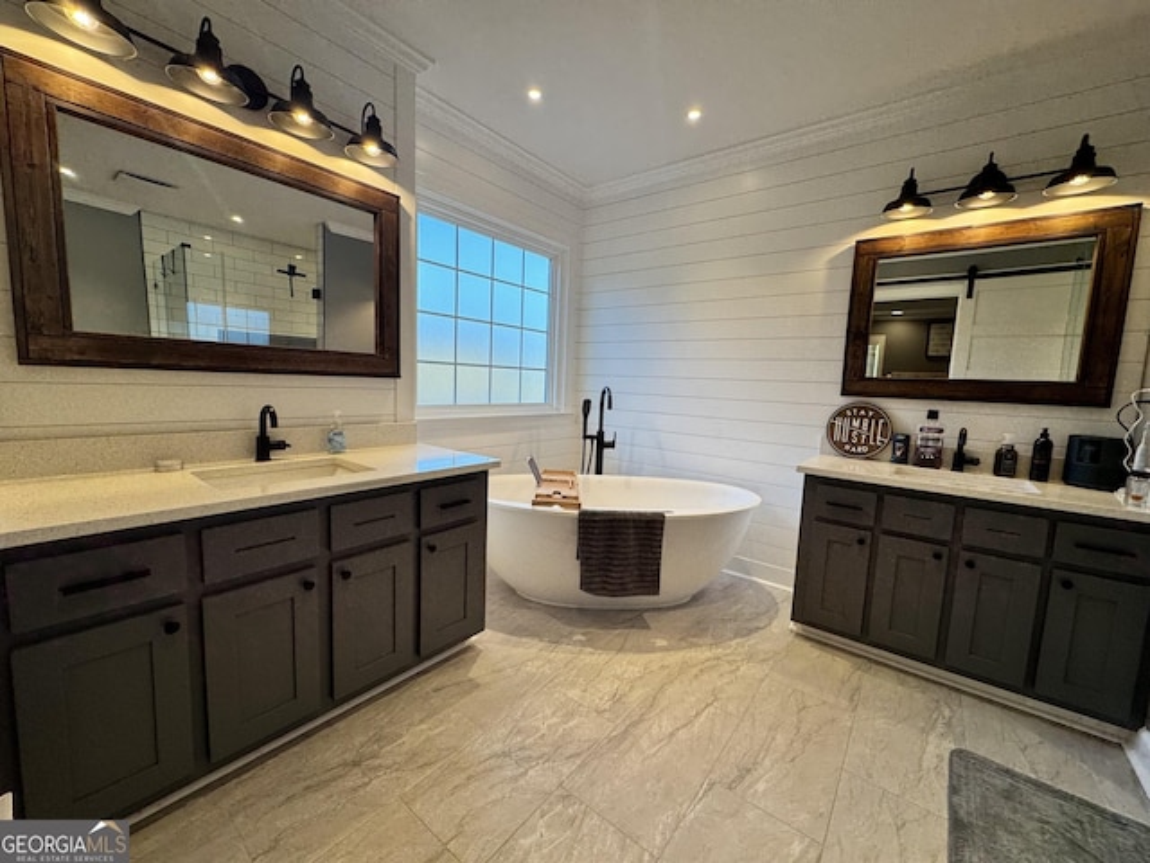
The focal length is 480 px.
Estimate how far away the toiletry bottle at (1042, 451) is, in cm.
226.6
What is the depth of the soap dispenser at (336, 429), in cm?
217.6
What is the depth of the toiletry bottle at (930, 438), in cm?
255.7
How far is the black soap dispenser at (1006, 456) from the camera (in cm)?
235.2
